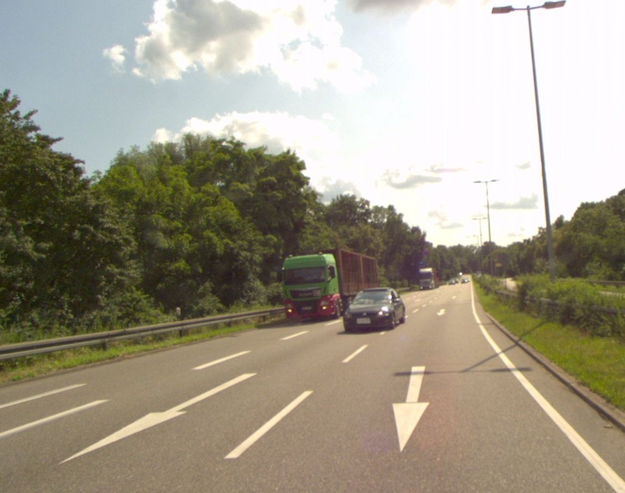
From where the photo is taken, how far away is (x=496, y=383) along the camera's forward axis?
25.5 ft

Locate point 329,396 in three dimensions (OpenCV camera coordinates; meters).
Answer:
(0.33, 2.32, 7.85)

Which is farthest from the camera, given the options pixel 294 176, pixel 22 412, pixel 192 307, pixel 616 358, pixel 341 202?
pixel 341 202

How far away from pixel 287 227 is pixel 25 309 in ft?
84.6

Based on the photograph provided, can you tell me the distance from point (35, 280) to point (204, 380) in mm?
10632

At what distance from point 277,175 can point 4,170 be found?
23.8m

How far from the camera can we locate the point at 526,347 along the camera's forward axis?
35.2 feet

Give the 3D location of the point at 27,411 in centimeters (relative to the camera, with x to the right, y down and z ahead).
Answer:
(-445, 272, 924)

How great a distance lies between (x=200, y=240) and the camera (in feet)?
116

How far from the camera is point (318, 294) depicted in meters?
26.2

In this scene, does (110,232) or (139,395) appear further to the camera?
(110,232)

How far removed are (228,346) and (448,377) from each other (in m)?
10.6

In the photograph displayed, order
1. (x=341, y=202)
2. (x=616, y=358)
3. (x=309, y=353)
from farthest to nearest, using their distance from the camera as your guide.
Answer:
1. (x=341, y=202)
2. (x=309, y=353)
3. (x=616, y=358)

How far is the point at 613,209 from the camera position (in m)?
70.2

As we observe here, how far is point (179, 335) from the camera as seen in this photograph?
20677 mm

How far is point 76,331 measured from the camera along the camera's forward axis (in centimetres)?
1971

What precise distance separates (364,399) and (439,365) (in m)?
3.01

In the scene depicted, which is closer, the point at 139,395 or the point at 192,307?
the point at 139,395

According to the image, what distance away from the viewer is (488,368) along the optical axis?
30.1ft

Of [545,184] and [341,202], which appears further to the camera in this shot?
[341,202]

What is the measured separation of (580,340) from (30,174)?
19211mm

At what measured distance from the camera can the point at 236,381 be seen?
10.1 m

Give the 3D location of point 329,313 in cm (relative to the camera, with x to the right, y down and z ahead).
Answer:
(107, 343, 2613)
